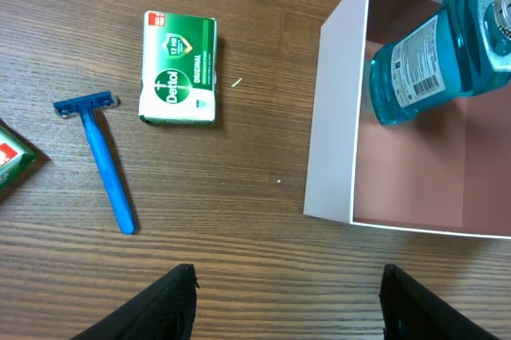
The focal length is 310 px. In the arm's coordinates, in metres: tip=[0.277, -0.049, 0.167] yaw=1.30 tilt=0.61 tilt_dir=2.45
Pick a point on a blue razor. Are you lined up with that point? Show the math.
Blue razor: pixel (82, 105)
Where the gripper would land if lowered straight down: (231, 227)
Offset right in the image ≈ -0.117 m
Offset up in the image ≈ 0.094 m
Image right, in the arm's axes = (cos(yaw), sin(yaw)) = (cos(1.30), sin(1.30)) = (0.267, 0.964)
Image up, in the arm's axes = (-sin(yaw), cos(yaw)) = (-0.964, 0.267)
Move = offset right × image right + offset up × image up = -0.117 × (0.267, 0.964) + 0.094 × (-0.964, 0.267) = (-0.122, -0.088) m
Target = tip + move = (0.277, -0.049) + (-0.122, -0.088) = (0.155, -0.137) m
Length of the move = √((-0.122)² + (-0.088)²) = 0.150 m
Lined up (within 0.02 m)? 0.150 ≥ 0.02, so no
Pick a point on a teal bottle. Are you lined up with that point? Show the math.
Teal bottle: pixel (450, 61)
Where the gripper would land if lowered straight down: (231, 227)
Offset right in the image ≈ 0.143 m
Offset up in the image ≈ 0.126 m
Image right, in the arm's axes = (cos(yaw), sin(yaw)) = (cos(1.30), sin(1.30)) = (0.267, 0.964)
Image up, in the arm's axes = (-sin(yaw), cos(yaw)) = (-0.964, 0.267)
Move = offset right × image right + offset up × image up = 0.143 × (0.267, 0.964) + 0.126 × (-0.964, 0.267) = (-0.083, 0.171) m
Target = tip + move = (0.277, -0.049) + (-0.083, 0.171) = (0.194, 0.122) m
Length of the move = √((-0.083)² + 0.171²) = 0.190 m
Lined up (within 0.02 m)? 0.190 ≥ 0.02, so no
